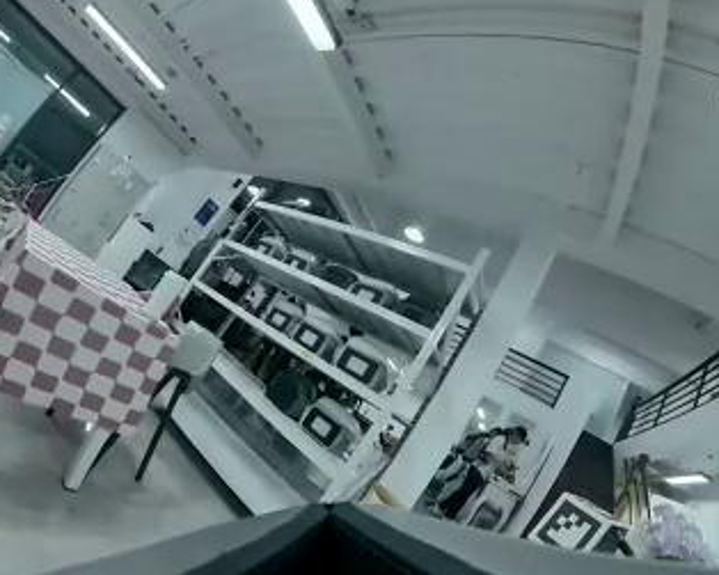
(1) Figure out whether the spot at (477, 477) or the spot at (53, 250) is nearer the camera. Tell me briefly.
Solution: The spot at (53, 250) is closer.
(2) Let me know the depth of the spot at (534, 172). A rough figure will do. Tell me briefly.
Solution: 2.5 m.
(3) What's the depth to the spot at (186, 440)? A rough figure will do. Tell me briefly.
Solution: Looks like 2.2 m.
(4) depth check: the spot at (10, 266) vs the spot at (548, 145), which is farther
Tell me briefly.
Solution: The spot at (548, 145) is more distant.
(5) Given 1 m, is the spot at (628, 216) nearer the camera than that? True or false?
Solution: False.
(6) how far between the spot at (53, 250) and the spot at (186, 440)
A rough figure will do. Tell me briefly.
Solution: I get 1.7 m.
